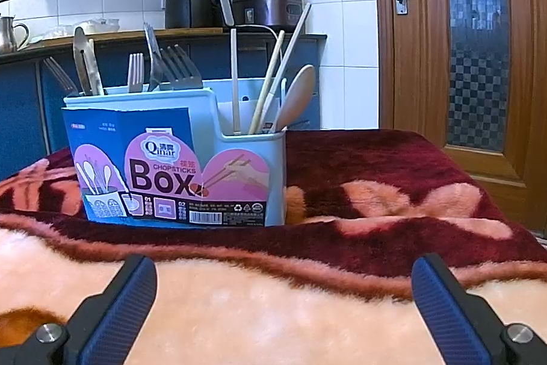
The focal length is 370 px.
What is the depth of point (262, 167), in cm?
27.5
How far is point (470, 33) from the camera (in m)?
1.254
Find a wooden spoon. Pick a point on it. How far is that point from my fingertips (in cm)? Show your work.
Where the fingertips would meet: pixel (285, 259), depth ≈ 12.9 cm
Wooden spoon: pixel (296, 98), depth ≈ 24.9 cm
Forward = object depth − fingertip depth = 24.9 − 12.9 = 12.0 cm
Right of the fingertips ≈ 0.8 cm
Down from the fingertips ≈ -7.7 cm
Distance = √(forward² + right² + down²) = √(12.0² + 0.8² + (-7.7)²) = 14.3 cm
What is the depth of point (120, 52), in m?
0.832
